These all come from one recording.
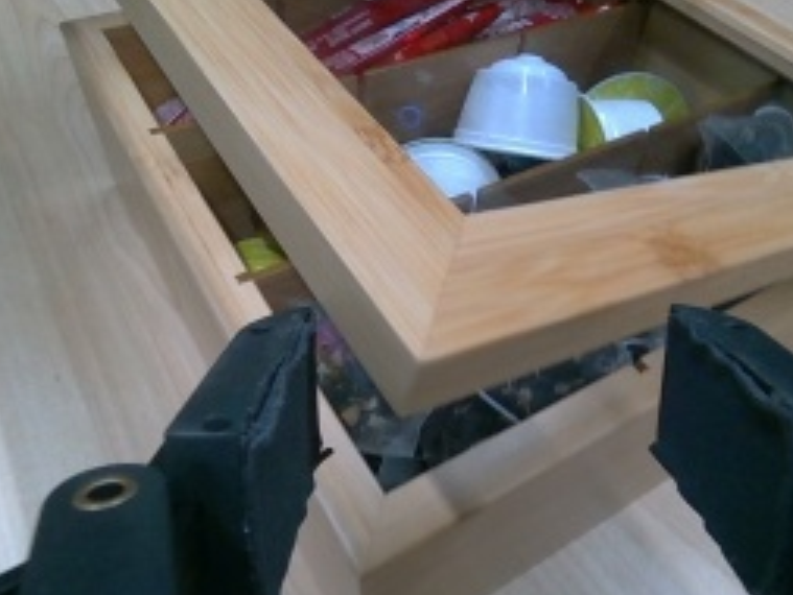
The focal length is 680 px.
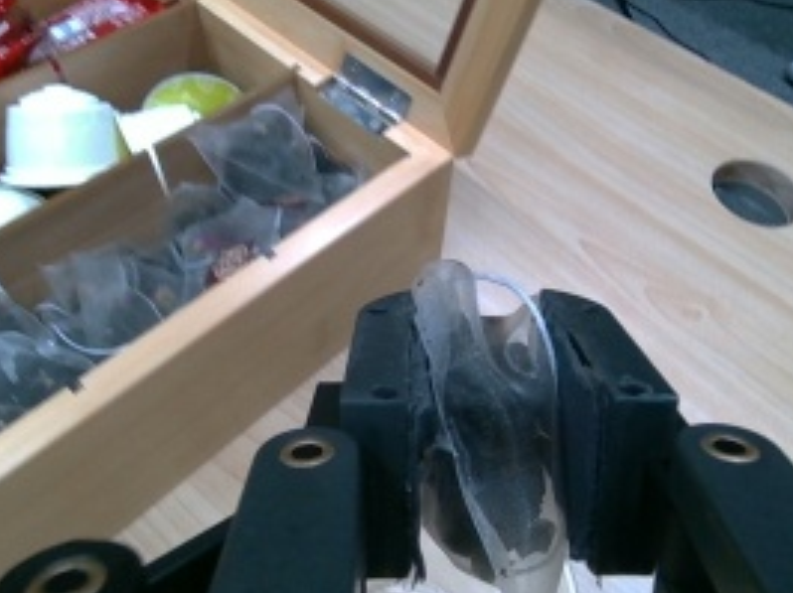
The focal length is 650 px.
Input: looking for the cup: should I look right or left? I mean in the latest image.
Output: left
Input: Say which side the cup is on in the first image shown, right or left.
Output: right
